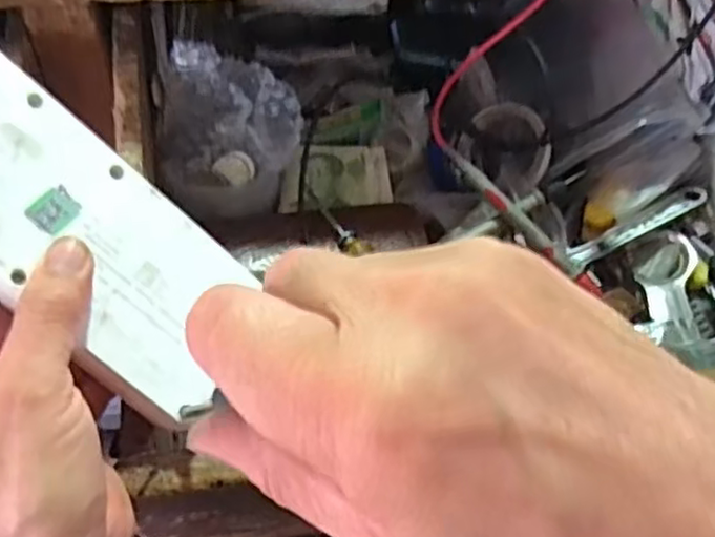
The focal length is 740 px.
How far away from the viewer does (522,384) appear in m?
0.147

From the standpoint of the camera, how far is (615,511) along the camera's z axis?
0.489ft

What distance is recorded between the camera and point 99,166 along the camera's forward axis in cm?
29.3

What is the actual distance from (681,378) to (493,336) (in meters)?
0.051

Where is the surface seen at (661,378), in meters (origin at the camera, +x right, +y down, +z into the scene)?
(0.066, 0.024, 0.166)

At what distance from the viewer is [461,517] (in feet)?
0.475

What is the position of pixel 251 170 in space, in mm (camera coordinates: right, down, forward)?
(-66, -60, 450)

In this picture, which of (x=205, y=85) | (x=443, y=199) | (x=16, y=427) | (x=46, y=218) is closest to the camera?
(x=16, y=427)

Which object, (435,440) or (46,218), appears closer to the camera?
(435,440)

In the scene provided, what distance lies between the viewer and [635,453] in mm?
152

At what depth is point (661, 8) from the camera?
0.497 metres

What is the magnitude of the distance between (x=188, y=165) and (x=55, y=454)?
0.798ft

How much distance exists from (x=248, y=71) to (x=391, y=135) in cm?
11.6

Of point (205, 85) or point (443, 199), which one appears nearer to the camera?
point (205, 85)

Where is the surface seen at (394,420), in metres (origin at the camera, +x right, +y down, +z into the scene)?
(0.007, 0.028, 0.139)

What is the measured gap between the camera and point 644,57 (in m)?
0.497

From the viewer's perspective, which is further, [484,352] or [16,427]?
[16,427]

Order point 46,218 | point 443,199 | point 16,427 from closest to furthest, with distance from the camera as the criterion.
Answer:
point 16,427, point 46,218, point 443,199

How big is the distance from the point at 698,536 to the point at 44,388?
0.199 meters

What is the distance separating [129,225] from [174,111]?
0.623ft

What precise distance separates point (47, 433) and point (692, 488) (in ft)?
0.627

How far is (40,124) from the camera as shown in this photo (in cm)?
28.4

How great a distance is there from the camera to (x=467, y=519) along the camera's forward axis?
14.5 cm
